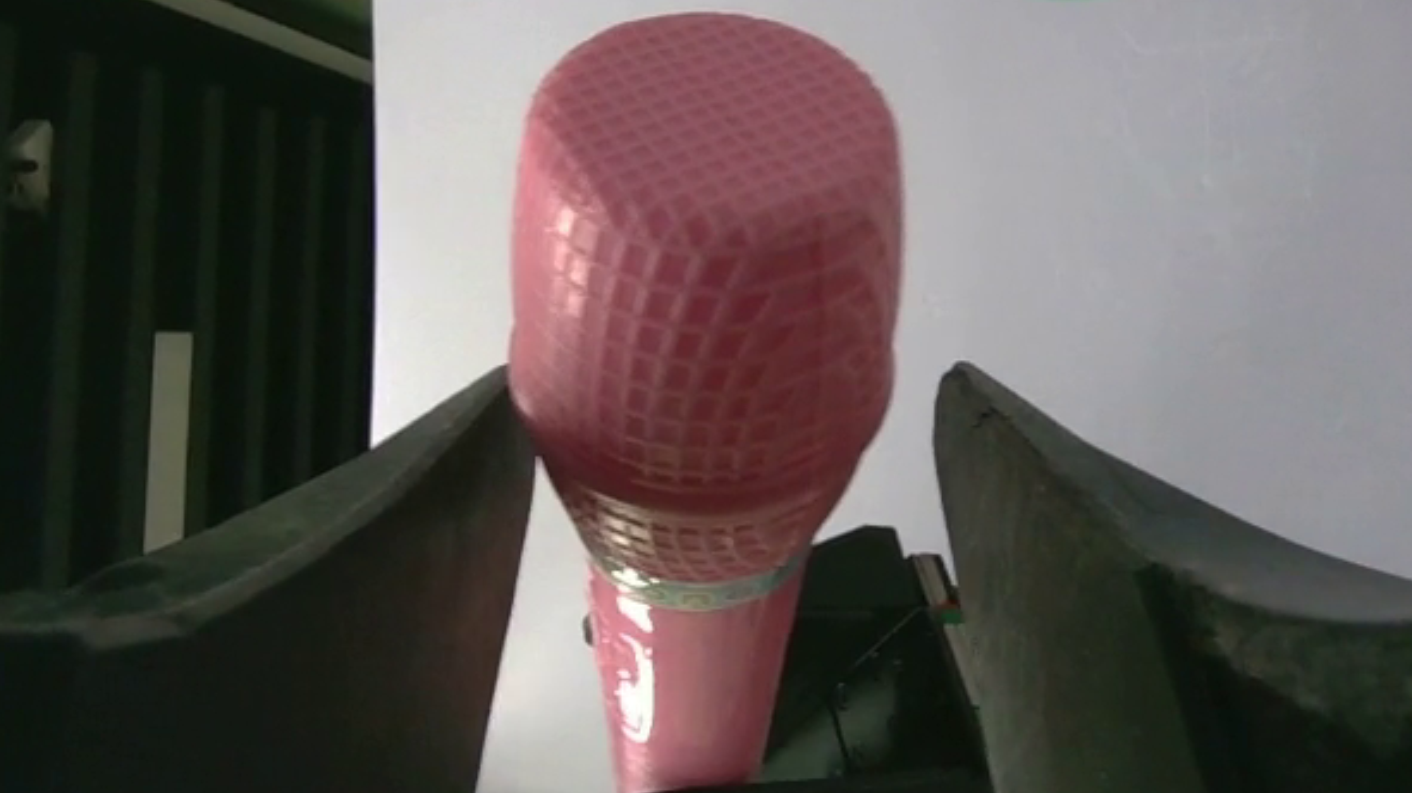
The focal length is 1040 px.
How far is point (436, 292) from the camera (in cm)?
90.3
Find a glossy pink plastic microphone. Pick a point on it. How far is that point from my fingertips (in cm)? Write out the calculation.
Where the fingertips would meet: pixel (735, 390), depth: about 14.9 cm
Glossy pink plastic microphone: pixel (706, 201), depth: about 9.9 cm
Ahead = object depth - fingertip depth = 9.9 - 14.9 = -5.0 cm
Right of the fingertips: about -0.3 cm
Down from the fingertips: about -2.4 cm
Distance = sqrt(ahead^2 + right^2 + down^2) = sqrt((-5.0)^2 + (-0.3)^2 + (-2.4)^2) = 5.6 cm
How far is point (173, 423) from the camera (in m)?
1.925
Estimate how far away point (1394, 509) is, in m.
0.678
